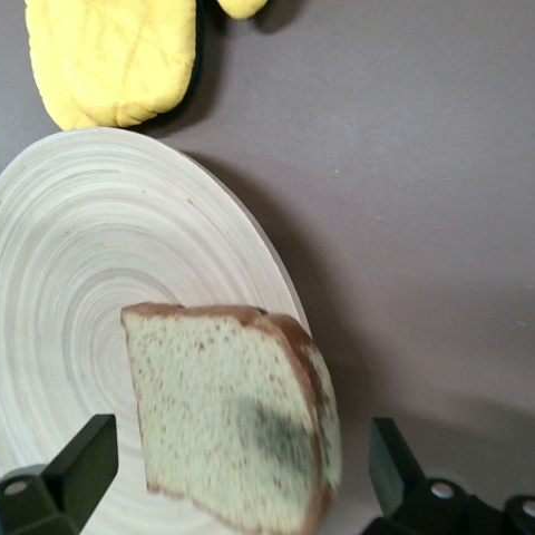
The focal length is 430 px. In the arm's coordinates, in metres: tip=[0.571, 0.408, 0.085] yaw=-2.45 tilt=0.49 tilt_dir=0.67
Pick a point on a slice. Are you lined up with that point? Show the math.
Slice: at (234, 414)
Where the gripper would land: (275, 403)
Error right in the image ≈ -0.026 m
Error up in the image ≈ -0.012 m
Image right, in the arm's axes = (cos(yaw), sin(yaw)) = (cos(-2.45), sin(-2.45)) = (-0.770, -0.638)
Image up, in the arm's axes = (-sin(yaw), cos(yaw)) = (0.638, -0.770)
Move = error right * image right + error up * image up = -0.026 * (-0.770, -0.638) + (-0.012) * (0.638, -0.770) = (0.012, 0.026) m
New position = tip + move = (0.571, 0.408) + (0.012, 0.026) = (0.583, 0.434) m
Length of the move = sqrt(0.012^2 + 0.026^2) = 0.029 m
Lined up (within 0.02 m)? 0.029 >= 0.02, so no
